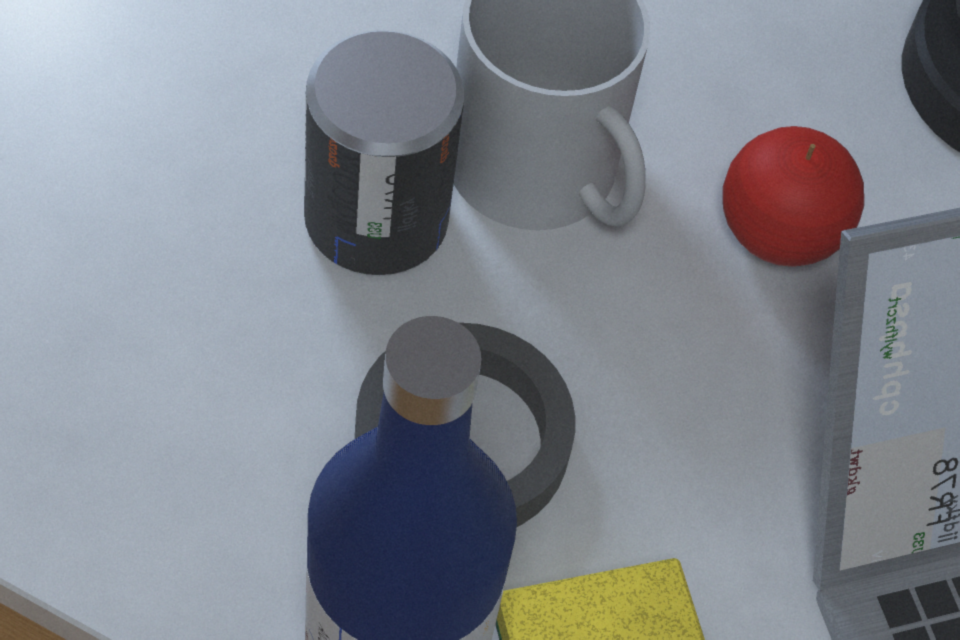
the can seen at (380, 151) grip opening: 0.072 meters
nearer of the can seen at (380, 151) and the bottle seen at (412, 506): the bottle
the can seen at (380, 151) len: 0.125 meters
viewer distance to the mug seen at (545, 133): 0.921 meters
